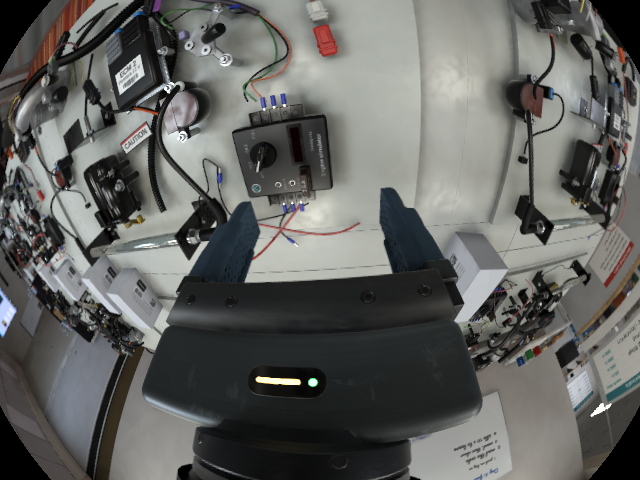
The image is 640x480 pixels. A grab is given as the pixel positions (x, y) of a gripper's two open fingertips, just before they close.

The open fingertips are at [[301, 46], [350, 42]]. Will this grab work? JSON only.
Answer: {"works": true}

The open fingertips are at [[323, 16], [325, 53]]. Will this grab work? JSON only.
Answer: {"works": false, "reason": "finger_hits_object"}

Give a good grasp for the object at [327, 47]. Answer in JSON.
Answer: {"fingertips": [[308, 47], [341, 38]]}

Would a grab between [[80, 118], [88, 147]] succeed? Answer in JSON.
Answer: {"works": true}

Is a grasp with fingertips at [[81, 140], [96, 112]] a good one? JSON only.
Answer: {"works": false, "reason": "finger_hits_object"}

